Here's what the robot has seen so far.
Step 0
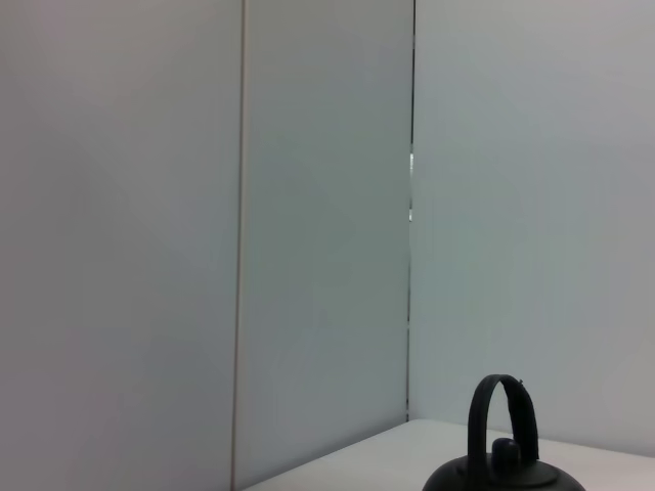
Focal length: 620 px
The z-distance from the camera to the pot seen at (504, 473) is 45 centimeters.
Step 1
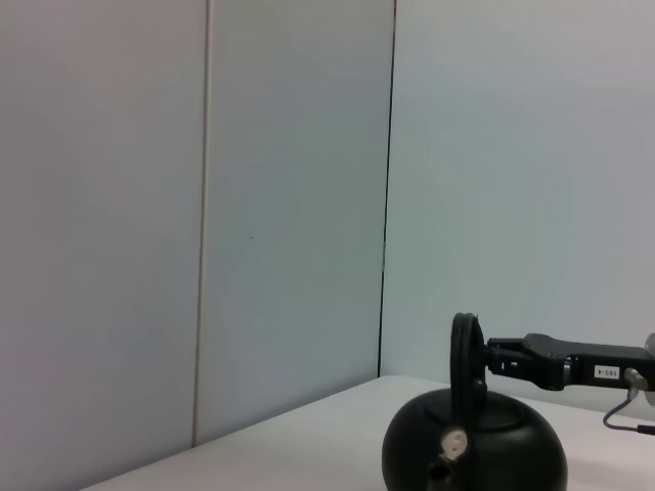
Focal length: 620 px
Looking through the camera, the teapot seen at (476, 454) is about 40 centimeters away.
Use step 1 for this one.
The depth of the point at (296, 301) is 76 centimeters.
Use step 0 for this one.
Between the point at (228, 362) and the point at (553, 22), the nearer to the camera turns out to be the point at (228, 362).
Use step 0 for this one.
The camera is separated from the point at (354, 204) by 85 centimeters.
